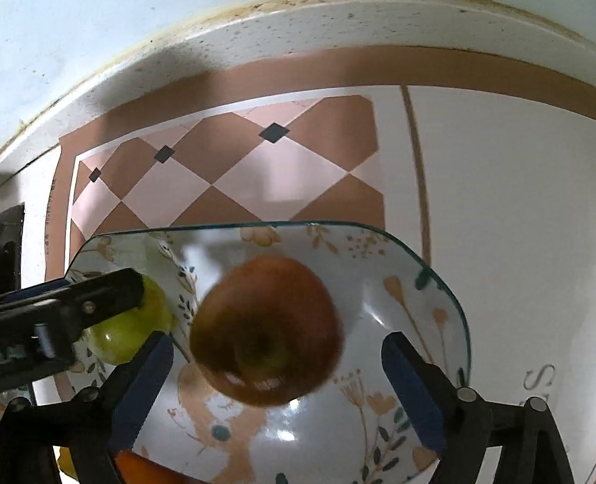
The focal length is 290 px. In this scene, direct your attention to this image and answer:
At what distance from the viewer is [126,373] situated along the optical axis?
73mm

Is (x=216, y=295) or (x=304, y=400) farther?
(x=304, y=400)

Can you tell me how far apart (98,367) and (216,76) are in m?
0.240

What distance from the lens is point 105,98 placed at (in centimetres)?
17.9

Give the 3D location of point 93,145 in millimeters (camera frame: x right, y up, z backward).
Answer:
(-187, 93, -203)

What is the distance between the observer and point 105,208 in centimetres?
19.0

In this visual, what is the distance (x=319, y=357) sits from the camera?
9.2cm

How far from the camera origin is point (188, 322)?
0.156 m

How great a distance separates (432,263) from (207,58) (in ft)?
0.630

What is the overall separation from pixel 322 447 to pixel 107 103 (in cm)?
30.4

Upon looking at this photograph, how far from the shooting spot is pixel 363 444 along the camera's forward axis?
125 millimetres

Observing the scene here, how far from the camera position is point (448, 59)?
0.143m

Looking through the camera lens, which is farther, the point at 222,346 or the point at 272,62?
the point at 272,62

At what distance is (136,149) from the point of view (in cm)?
18.8

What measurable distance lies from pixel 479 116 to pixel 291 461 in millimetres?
235

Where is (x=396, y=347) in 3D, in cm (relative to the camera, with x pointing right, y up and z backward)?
(3.7, -3.8, -9.5)

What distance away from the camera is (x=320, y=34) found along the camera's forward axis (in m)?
0.146

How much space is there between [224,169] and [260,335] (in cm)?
11.5

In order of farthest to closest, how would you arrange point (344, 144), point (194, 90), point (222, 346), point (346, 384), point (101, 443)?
point (194, 90) > point (344, 144) > point (346, 384) > point (222, 346) > point (101, 443)

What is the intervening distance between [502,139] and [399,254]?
109 millimetres

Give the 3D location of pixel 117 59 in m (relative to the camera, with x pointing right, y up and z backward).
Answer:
(-0.133, 0.143, -0.151)

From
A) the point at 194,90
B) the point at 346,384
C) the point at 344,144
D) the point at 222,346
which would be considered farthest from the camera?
the point at 194,90

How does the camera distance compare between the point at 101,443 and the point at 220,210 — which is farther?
the point at 220,210
